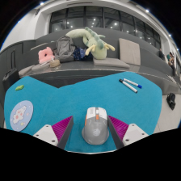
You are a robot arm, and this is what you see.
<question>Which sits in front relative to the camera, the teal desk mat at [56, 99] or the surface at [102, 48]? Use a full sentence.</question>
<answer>The nearer to the camera, of the teal desk mat at [56, 99] and the surface at [102, 48], is the teal desk mat at [56, 99].</answer>
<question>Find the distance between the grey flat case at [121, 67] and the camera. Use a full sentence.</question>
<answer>The grey flat case at [121, 67] appears at a camera distance of 30 inches.</answer>
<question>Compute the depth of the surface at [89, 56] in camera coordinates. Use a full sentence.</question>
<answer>The surface at [89, 56] has a depth from the camera of 41 inches.</answer>
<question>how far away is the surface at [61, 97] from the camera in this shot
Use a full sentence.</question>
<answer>The camera sees the surface at [61, 97] at a depth of 12 inches.</answer>
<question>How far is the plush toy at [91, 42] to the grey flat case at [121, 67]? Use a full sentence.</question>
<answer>The segment joining the plush toy at [91, 42] and the grey flat case at [121, 67] has a length of 20 inches.</answer>
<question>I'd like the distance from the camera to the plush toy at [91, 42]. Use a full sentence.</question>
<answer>The plush toy at [91, 42] is at a depth of 30 inches.</answer>
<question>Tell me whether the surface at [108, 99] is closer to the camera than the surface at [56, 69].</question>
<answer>Yes</answer>
